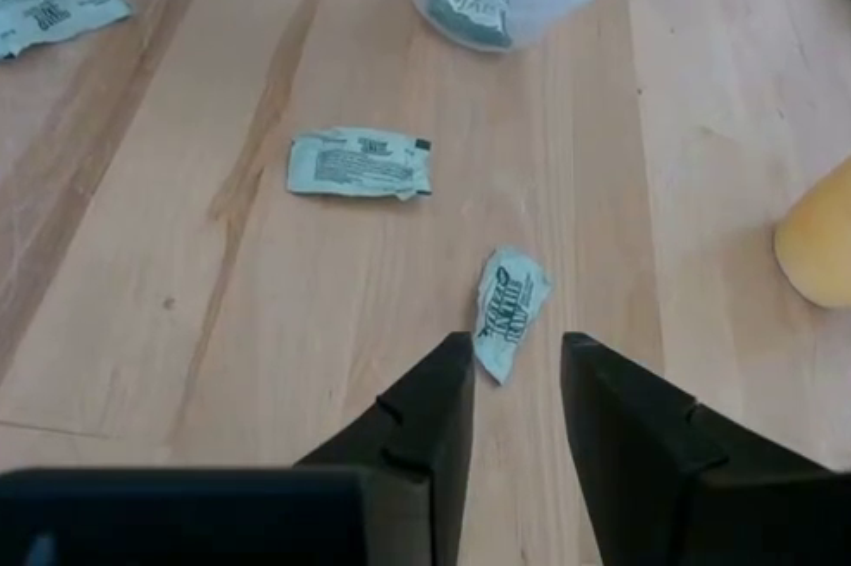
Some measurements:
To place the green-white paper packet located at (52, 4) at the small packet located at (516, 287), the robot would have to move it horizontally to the right in the image.
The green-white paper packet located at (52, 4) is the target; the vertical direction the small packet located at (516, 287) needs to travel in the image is up.
